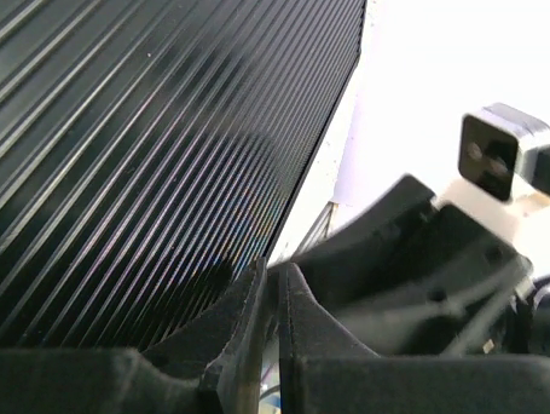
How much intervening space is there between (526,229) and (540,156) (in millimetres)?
37

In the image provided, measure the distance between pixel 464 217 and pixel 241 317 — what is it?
18.3cm

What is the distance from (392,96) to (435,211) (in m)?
0.51

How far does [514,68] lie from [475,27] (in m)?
0.08

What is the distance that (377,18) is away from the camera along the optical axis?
69.2cm

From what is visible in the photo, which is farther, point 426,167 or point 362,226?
point 426,167

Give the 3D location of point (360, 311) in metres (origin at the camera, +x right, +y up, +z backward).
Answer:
(0.037, -0.045, -0.204)

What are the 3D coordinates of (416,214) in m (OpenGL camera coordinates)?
(0.077, -0.004, -0.254)

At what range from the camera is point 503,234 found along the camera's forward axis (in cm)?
23.3

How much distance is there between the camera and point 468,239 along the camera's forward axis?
235 mm

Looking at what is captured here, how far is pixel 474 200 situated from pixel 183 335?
0.694ft

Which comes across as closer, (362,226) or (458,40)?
(362,226)

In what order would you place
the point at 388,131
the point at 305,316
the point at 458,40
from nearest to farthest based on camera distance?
the point at 305,316 < the point at 458,40 < the point at 388,131

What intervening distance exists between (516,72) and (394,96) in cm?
17.5

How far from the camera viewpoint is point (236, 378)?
79 mm

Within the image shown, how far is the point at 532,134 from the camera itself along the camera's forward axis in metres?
0.23

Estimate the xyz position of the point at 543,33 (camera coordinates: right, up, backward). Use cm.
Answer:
(36.9, 23.9, -63.4)

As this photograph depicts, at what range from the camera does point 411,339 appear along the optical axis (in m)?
0.21

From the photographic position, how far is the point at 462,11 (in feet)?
2.15

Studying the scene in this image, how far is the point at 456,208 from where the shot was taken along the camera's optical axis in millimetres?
251

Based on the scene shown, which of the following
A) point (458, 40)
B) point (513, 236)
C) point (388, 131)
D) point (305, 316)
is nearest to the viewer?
point (305, 316)

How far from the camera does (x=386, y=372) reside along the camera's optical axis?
0.108ft
